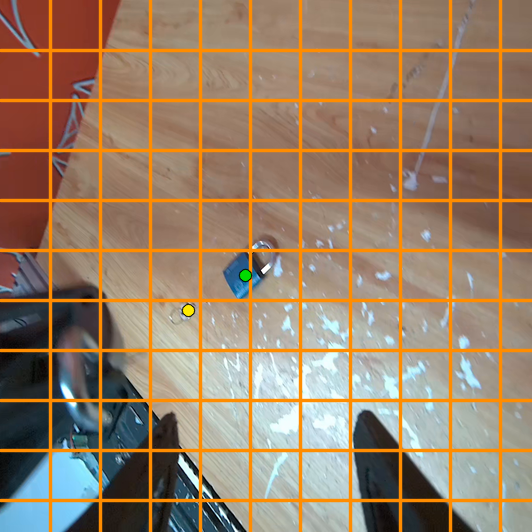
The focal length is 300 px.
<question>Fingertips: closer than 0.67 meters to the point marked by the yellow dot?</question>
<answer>yes</answer>
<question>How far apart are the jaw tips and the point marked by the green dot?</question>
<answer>Distance is 0.218 meters.</answer>
